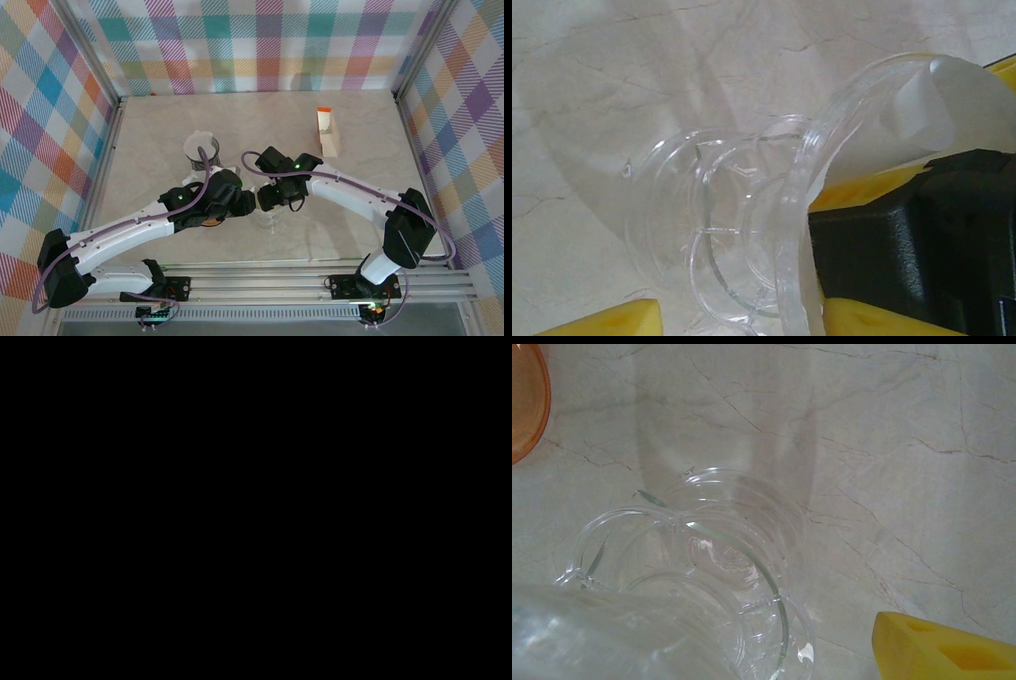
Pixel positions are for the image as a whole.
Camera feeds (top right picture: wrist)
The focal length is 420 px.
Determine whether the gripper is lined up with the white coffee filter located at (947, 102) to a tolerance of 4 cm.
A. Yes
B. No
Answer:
B
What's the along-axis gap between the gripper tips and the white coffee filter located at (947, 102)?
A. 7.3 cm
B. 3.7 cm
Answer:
A
